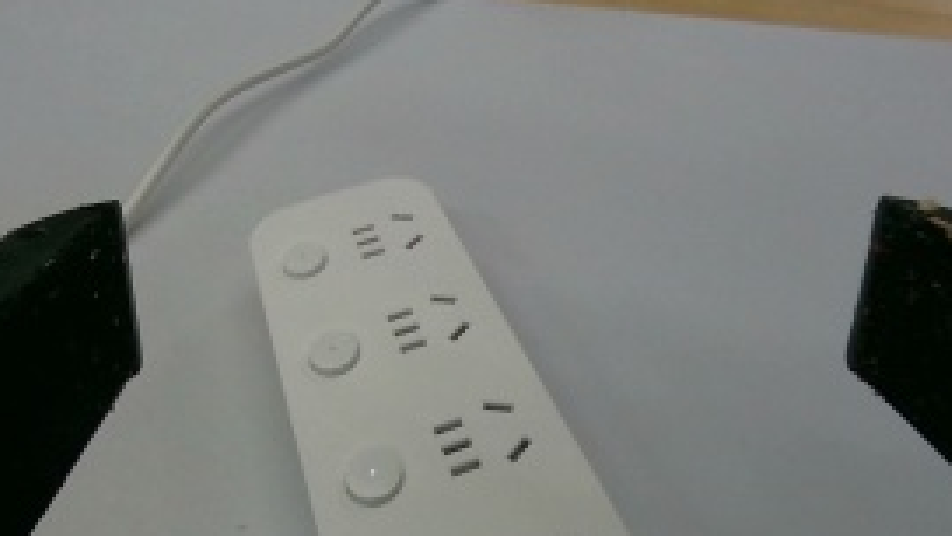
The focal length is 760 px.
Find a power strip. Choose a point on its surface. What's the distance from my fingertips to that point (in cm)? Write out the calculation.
Where the fingertips would meet: at (482, 232), depth ≈ 11.2 cm
Power strip: at (467, 520), depth ≈ 17.7 cm
Forward = object depth - fingertip depth = 17.7 - 11.2 = 6.5 cm
Right of the fingertips ≈ 0.2 cm
Down from the fingertips ≈ 7.1 cm
Distance = sqrt(forward^2 + right^2 + down^2) = sqrt(6.5^2 + 0.2^2 + 7.1^2) = 9.6 cm
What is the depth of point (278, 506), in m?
0.22
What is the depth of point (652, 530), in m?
0.20
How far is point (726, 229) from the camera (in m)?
0.28
